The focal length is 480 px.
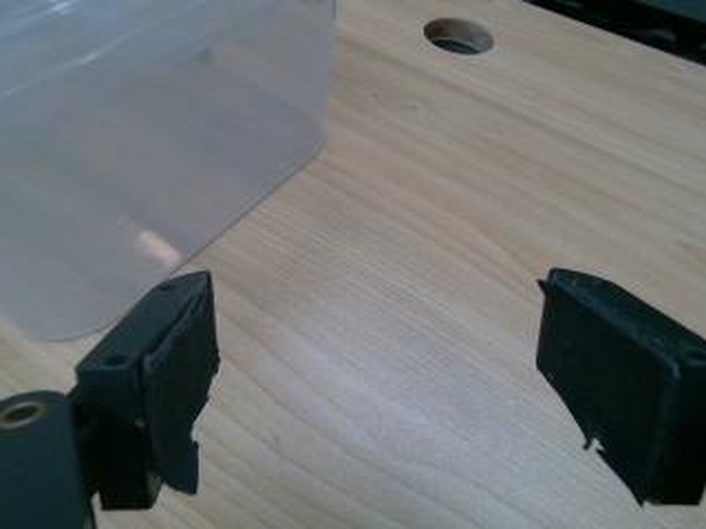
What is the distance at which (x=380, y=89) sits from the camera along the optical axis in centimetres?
29.0

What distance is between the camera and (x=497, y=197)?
0.800 feet

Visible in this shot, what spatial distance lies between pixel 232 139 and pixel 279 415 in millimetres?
106

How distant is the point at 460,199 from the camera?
240 mm

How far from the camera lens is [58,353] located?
6.76 inches

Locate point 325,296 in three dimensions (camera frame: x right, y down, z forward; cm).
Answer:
(-1.2, 1.3, 19.9)

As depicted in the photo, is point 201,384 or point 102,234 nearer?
point 201,384

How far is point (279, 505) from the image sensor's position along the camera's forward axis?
0.151 m

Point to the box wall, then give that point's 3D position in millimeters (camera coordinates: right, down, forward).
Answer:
(89, 142), at (-76, -35, 134)

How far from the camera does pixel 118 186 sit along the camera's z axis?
5.97 inches

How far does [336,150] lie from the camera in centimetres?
25.3

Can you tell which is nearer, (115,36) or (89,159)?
(115,36)

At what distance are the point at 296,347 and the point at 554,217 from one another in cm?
14.4

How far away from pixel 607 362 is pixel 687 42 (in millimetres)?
2074

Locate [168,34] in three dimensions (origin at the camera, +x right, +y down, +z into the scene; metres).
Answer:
(-0.051, -0.064, 0.130)

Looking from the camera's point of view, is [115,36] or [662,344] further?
[115,36]

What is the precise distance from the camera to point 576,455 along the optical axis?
6.71 inches

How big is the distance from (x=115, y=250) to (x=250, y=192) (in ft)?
0.222
